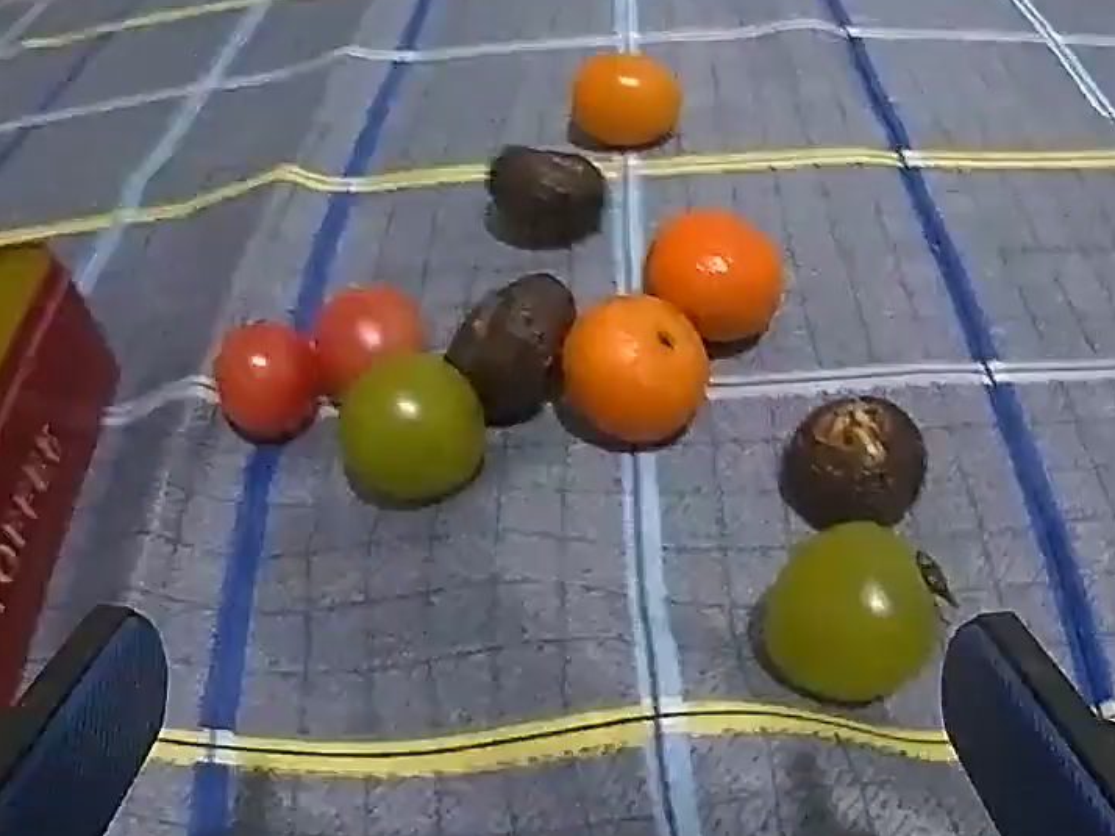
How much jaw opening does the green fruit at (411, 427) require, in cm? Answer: 3.6cm.
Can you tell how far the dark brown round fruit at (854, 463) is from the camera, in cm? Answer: 20.8cm.
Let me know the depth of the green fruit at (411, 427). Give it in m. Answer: 0.229m.
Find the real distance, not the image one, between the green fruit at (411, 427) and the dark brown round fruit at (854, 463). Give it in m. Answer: 0.105m.
